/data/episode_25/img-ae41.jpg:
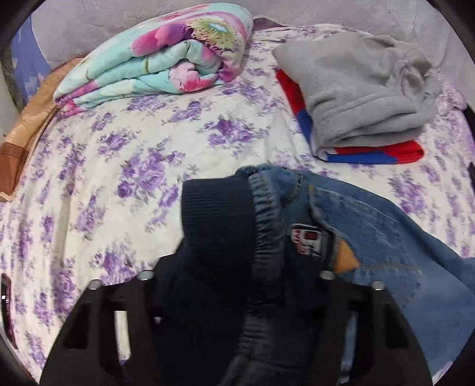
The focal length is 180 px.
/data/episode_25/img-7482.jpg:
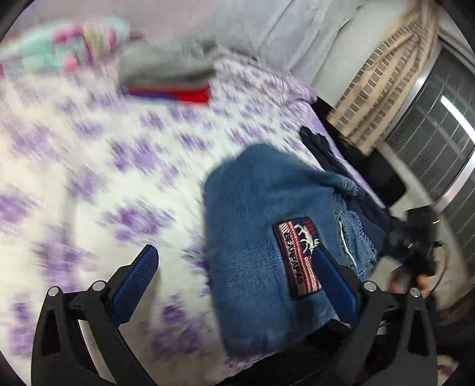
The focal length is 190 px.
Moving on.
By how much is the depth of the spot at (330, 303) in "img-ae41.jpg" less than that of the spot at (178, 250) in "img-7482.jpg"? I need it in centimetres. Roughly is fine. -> 10
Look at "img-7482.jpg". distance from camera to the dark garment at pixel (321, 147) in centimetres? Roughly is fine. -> 54
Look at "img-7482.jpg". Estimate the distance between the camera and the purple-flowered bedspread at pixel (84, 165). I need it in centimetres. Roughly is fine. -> 15
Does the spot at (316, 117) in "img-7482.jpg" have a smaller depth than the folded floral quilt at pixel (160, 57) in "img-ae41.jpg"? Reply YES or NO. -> NO
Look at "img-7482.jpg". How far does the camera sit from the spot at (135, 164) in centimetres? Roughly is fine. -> 19
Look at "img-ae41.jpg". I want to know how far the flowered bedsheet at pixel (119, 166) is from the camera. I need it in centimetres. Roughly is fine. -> 17
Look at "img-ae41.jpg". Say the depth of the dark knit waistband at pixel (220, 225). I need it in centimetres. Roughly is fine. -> 8
